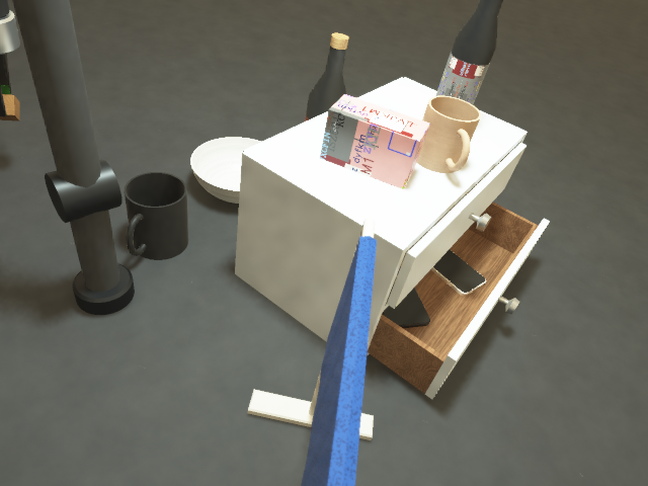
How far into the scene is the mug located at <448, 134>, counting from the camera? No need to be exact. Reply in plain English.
The depth is 25in.

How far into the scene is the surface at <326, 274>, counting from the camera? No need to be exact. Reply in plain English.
The depth is 25in.

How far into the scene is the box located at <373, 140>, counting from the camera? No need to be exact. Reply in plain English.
The depth is 23in.

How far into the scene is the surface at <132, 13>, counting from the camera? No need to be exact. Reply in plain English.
The depth is 61in.

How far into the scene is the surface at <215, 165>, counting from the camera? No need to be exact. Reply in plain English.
The depth is 38in.

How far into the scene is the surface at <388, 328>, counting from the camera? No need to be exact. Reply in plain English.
The depth is 25in.

